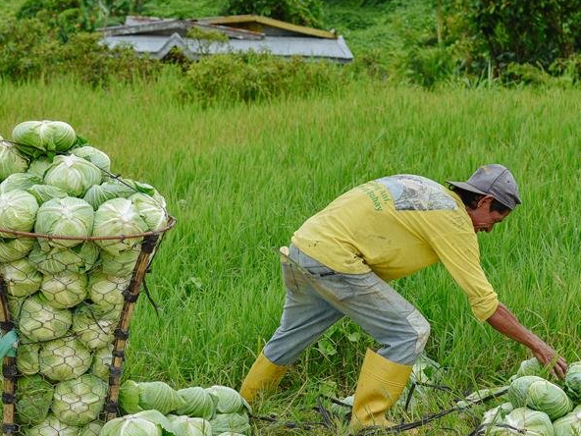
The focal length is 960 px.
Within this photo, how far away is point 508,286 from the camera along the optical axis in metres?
5.17

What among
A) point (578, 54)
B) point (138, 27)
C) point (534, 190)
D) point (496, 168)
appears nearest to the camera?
point (496, 168)

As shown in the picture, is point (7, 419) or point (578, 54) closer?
point (7, 419)

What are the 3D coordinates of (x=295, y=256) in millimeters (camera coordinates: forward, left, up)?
(4303, -24, -174)

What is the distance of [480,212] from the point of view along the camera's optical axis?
4.21 m

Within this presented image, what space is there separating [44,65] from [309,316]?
24.0 ft

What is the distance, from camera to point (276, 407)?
180 inches

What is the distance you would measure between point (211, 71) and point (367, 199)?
19.4ft

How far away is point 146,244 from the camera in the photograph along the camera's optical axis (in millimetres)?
3647

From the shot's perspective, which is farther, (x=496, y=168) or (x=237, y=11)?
(x=237, y=11)

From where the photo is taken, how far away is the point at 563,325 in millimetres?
4890

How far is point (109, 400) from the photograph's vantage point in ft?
12.4

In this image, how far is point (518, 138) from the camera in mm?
7368

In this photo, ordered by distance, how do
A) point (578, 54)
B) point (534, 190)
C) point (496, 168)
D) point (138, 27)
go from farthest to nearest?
point (138, 27), point (578, 54), point (534, 190), point (496, 168)

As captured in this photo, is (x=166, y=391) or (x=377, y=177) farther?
(x=377, y=177)

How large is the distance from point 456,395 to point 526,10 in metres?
8.14

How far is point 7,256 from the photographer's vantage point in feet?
11.7

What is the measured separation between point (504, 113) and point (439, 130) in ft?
2.57

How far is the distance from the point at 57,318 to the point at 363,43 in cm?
1821

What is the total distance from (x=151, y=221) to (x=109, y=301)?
36 cm

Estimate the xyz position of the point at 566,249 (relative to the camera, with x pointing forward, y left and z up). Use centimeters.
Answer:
(562, -161, -19)

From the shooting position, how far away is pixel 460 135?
7.50 meters

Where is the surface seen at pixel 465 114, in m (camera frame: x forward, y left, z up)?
(8.05, -1.46, 0.86)
